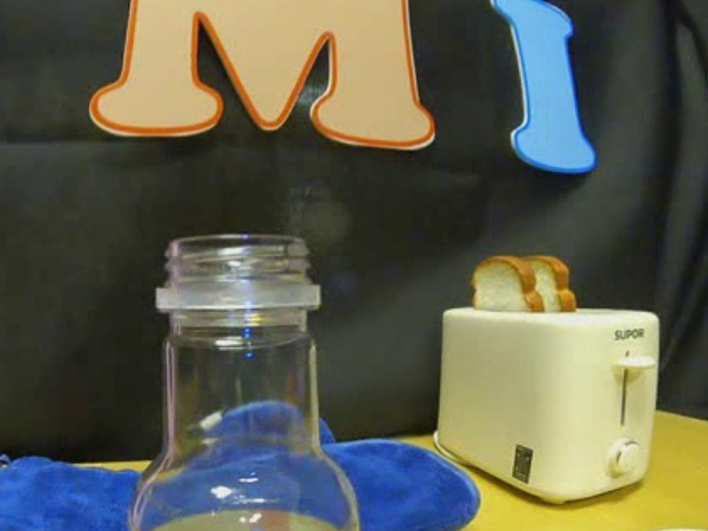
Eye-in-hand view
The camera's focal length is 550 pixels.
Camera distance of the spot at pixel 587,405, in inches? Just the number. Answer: 14.1
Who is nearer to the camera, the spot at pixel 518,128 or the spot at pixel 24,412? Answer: spot at pixel 24,412
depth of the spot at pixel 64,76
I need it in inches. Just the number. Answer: 16.3
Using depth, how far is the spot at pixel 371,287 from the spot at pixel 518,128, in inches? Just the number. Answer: 11.8
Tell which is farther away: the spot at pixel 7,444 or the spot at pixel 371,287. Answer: spot at pixel 371,287
